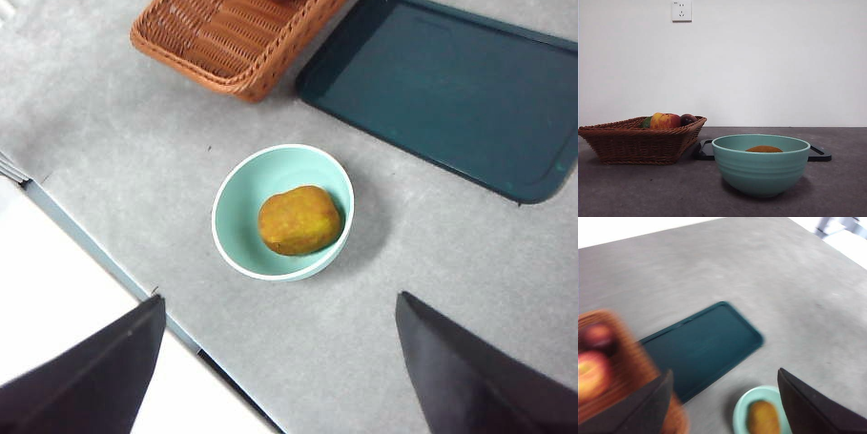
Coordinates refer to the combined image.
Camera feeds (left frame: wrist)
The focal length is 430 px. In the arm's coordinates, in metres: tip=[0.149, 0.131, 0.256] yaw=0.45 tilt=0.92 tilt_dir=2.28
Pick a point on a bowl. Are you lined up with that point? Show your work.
Bowl: pixel (238, 188)
Spot straight below the gripper: (381, 392)
Gap right in the image: about -0.103 m
Gap up in the image: about 0.168 m
Image right, in the arm's axes = (cos(yaw), sin(yaw)) = (cos(0.45), sin(0.45)) = (0.900, 0.435)
Image up, in the arm's axes = (-sin(yaw), cos(yaw)) = (-0.435, 0.900)
Move = gap right * image right + gap up * image up = -0.103 * (0.900, 0.435) + 0.168 * (-0.435, 0.900) = (-0.166, 0.106) m
New position = tip + move = (0.149, 0.131) + (-0.166, 0.106) = (-0.017, 0.237) m
Distance to move = sqrt((-0.166)^2 + 0.106^2) = 0.197 m
Lined up (within 0.02 m)? 0.197 >= 0.02, so no
